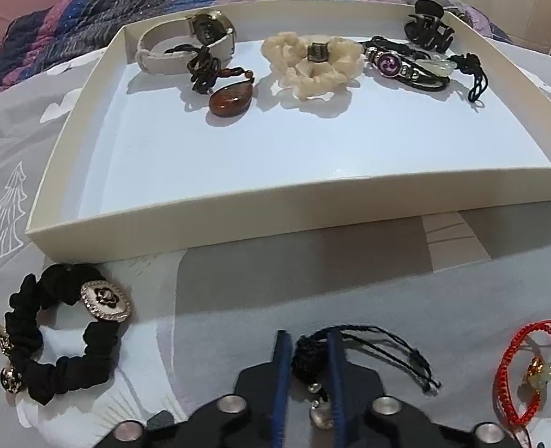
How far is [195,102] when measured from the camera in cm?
21.8

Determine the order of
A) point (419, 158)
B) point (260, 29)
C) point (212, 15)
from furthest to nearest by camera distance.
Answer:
1. point (260, 29)
2. point (212, 15)
3. point (419, 158)

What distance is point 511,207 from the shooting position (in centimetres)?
16.1

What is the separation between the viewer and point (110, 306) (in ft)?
0.415

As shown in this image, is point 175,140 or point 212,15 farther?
point 212,15

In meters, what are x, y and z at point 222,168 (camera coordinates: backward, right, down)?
(-0.178, -0.028, -0.030)

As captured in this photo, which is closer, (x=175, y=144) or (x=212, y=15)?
(x=175, y=144)

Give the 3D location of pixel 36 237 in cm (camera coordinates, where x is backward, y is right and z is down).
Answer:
(-12.0, -10.5, 0.3)

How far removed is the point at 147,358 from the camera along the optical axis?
0.400 feet

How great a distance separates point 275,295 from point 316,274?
0.020m

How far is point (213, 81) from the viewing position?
0.212 metres

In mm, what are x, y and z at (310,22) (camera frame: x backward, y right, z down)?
(-276, 28, -190)

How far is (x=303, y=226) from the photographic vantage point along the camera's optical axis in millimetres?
149

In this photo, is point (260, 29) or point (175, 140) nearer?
point (175, 140)

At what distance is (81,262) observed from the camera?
14.2 cm

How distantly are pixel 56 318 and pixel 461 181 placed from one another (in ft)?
0.653

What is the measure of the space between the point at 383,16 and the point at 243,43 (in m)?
0.140

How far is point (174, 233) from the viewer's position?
13.8 cm

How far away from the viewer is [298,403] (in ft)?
0.364

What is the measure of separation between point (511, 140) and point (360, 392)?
0.218 metres

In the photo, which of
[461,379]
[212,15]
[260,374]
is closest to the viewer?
[260,374]

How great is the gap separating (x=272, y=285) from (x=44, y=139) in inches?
8.47

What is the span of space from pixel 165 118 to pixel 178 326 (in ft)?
0.463
